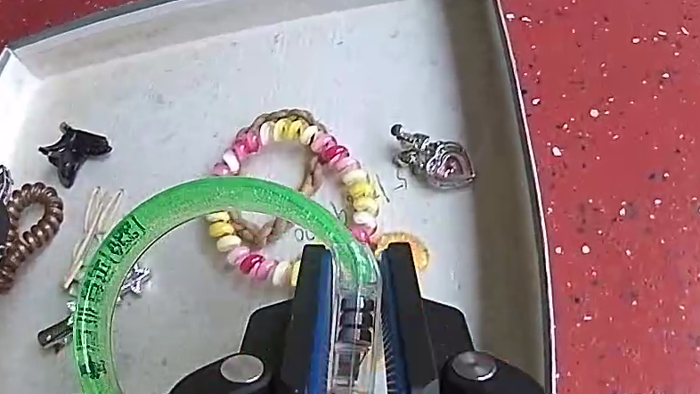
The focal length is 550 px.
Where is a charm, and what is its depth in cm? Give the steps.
Position in the image: (443, 161)
Edges: (397, 150), (475, 174)
Size in pixels = sqrt((475 - 397)**2 + (174 - 150)**2) = 82 px
Actual size ~ 3.1 cm
Distance from the camera = focal length * actual size / size in pixels = 550 * 3.1 / 82 = 20.8 cm
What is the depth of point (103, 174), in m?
0.255
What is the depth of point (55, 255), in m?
0.235
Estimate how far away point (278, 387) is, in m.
0.073
